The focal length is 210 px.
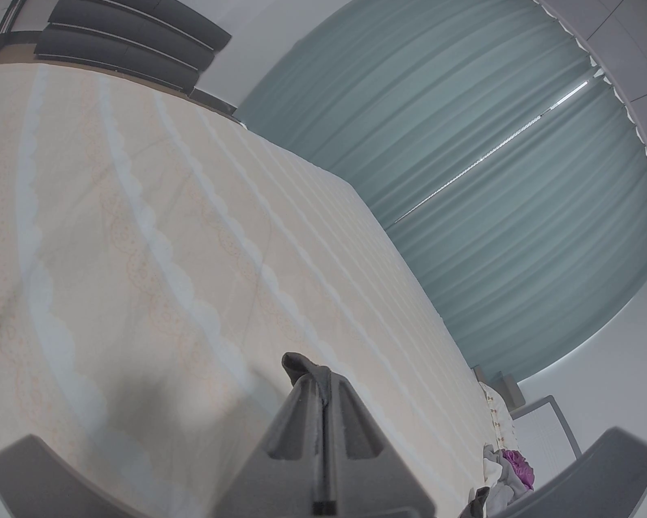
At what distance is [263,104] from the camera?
1.51m

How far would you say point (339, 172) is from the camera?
1420 mm

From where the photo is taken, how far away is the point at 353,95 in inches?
49.79

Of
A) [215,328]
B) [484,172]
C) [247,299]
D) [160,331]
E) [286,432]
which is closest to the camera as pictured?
[286,432]

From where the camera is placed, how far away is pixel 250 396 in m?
0.10

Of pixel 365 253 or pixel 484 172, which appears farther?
pixel 484 172

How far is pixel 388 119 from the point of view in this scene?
122.4 cm

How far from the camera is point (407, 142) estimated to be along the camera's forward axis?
47.90 inches

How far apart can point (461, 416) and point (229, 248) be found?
2.069 feet

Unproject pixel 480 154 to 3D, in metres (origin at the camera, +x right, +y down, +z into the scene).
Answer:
(0.980, -0.665, 1.054)

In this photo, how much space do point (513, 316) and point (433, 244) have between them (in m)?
0.81

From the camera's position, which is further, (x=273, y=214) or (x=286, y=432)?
(x=273, y=214)

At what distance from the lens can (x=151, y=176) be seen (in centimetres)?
13.6

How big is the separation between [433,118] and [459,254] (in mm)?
896

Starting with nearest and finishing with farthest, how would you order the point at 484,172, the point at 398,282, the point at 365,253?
the point at 365,253
the point at 398,282
the point at 484,172

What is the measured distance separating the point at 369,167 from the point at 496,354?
1.68 metres

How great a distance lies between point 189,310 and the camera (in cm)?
10.9

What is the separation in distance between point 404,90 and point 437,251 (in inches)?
43.67

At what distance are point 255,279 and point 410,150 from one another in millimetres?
1413

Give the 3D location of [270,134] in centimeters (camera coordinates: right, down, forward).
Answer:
(-42.4, -100.9, 154.9)

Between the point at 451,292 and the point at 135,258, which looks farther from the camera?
the point at 451,292

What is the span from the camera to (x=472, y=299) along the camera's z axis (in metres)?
1.24

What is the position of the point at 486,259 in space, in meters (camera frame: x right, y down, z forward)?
(1.060, -0.010, 1.164)
